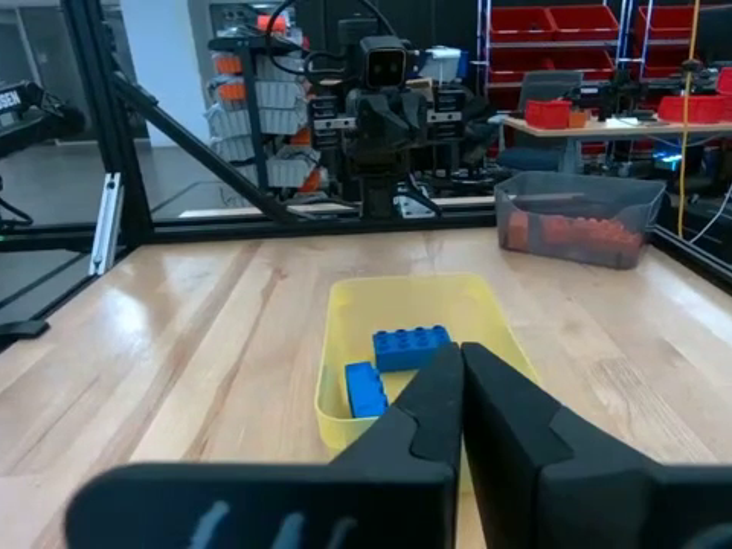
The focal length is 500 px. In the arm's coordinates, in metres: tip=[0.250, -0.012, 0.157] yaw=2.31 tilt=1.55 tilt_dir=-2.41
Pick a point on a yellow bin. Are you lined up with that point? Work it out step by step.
Yellow bin: pixel (449, 299)
Where the gripper would land if it went straight down: below the picture
Offset right in the picture ≈ 0.019 m
Offset up in the picture ≈ 0.288 m
Picture right, in the arm's axes = (cos(yaw), sin(yaw)) = (cos(2.31), sin(2.31)) = (-0.674, 0.739)
Picture up, in the arm's axes = (-sin(yaw), cos(yaw)) = (-0.739, -0.674)
Move = offset right * picture right + offset up * picture up = 0.019 * (-0.674, 0.739) + 0.288 * (-0.739, -0.674) = (-0.226, -0.180) m
Goal = tip + move = (0.250, -0.012) + (-0.226, -0.180) = (0.024, -0.192) m
Distance to move = sqrt((-0.226)^2 + (-0.180)^2) = 0.289 m
Lined up (within 0.02 m)? 0.289 >= 0.02, so no
